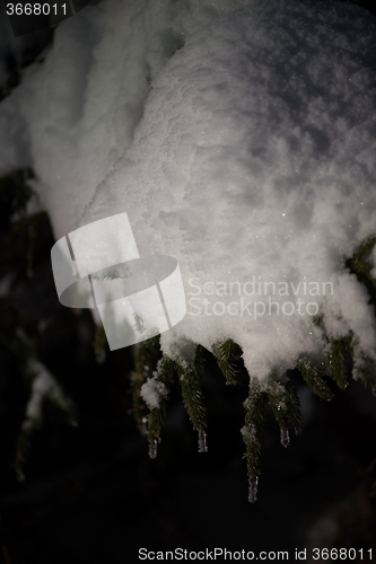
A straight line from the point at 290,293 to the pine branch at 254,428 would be twelve centimetres long.
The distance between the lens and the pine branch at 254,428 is forty-three centimetres.
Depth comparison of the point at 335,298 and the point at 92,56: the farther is the point at 92,56.
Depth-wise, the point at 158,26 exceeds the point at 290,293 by nine centimetres.
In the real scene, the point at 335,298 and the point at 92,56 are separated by thirty-six centimetres, point to point.
